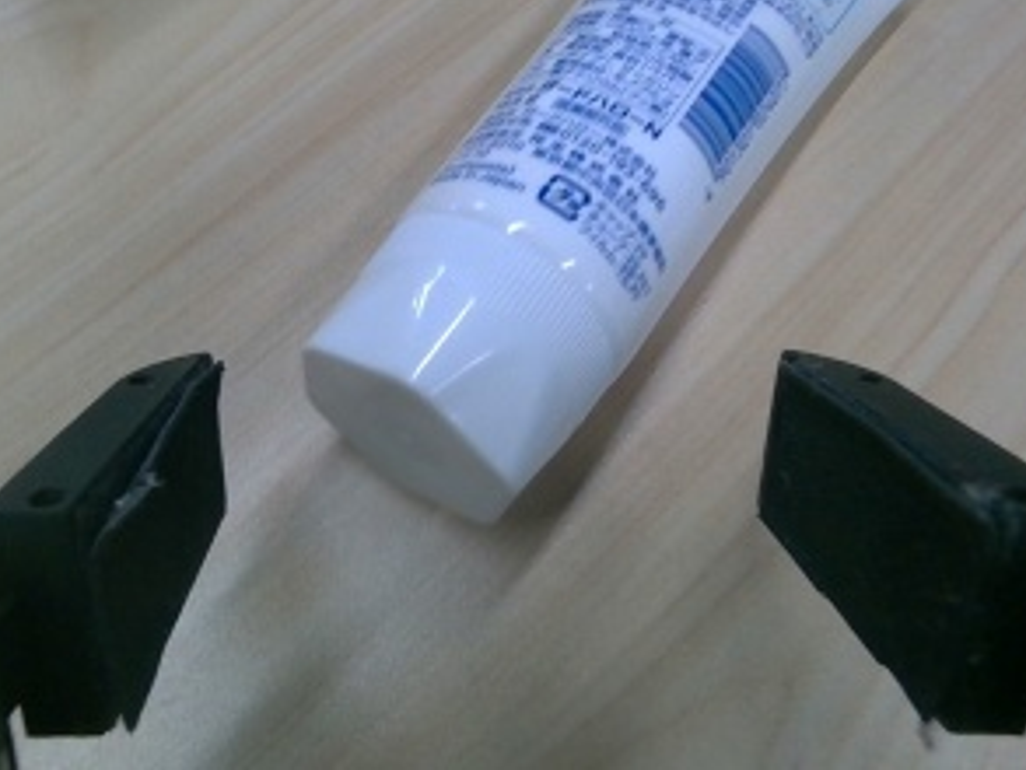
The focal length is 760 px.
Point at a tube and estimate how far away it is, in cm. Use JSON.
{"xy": [607, 194], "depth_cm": 10.2}
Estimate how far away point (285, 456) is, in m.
0.126
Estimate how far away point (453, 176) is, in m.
0.106
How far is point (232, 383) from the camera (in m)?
0.131
